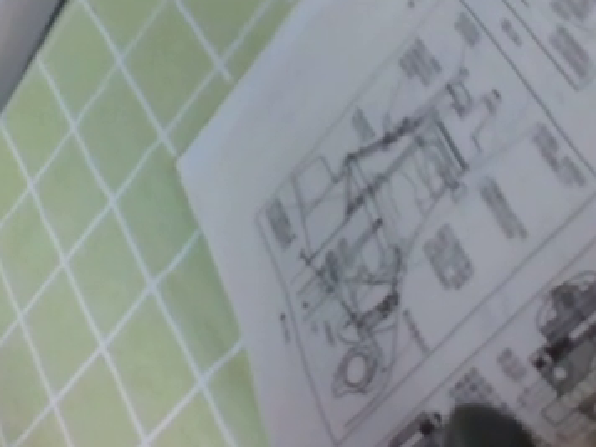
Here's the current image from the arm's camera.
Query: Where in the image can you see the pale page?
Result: <466, 206>
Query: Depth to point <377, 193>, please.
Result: Around 13.1 in.
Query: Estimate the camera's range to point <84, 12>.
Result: Around 18.9 in.
